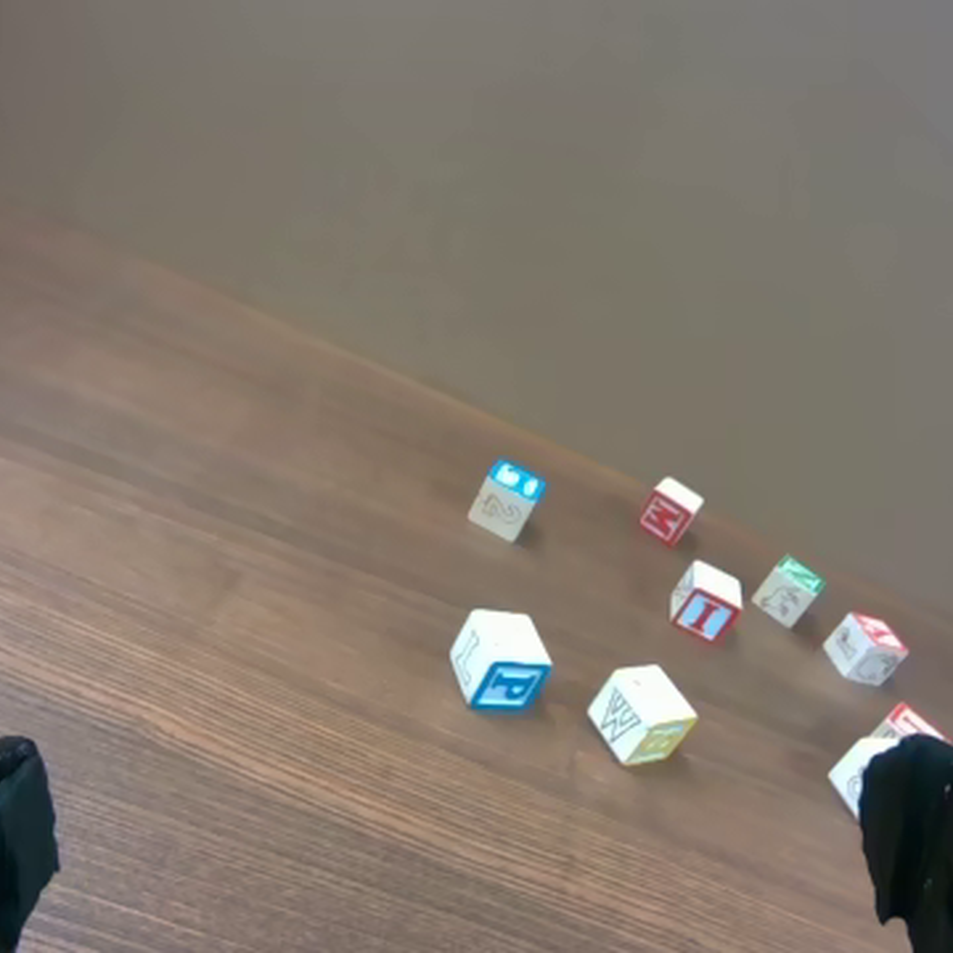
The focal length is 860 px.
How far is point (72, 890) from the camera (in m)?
0.24
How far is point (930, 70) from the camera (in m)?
0.50
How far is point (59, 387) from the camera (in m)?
0.44
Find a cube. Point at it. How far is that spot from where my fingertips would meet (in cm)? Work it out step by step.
Where the fingertips would meet: at (466, 783), depth ≈ 9.5 cm
Cube: at (639, 710), depth ≈ 36.7 cm
Forward = object depth - fingertip depth = 36.7 - 9.5 = 27.2 cm
Right of the fingertips ≈ 7.1 cm
Down from the fingertips ≈ 6.5 cm
Straight-line distance = sqrt(forward^2 + right^2 + down^2) = sqrt(27.2^2 + 7.1^2 + 6.5^2) = 28.9 cm
